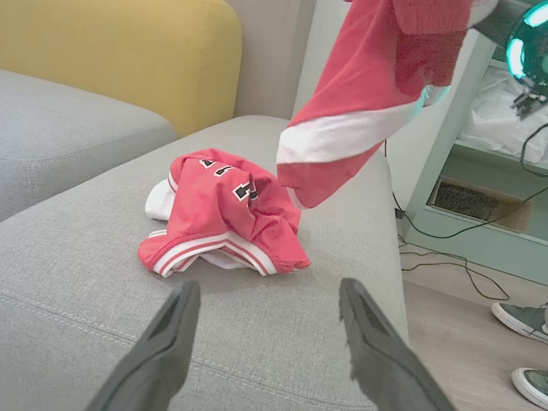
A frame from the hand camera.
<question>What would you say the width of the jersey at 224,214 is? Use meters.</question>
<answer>0.129 meters</answer>
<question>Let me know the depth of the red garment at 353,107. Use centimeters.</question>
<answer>23.5 centimeters</answer>
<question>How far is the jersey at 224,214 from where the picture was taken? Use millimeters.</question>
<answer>350 millimeters</answer>
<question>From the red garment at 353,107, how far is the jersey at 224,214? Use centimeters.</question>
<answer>16.6 centimeters</answer>
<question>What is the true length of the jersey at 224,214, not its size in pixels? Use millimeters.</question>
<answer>193 millimeters</answer>
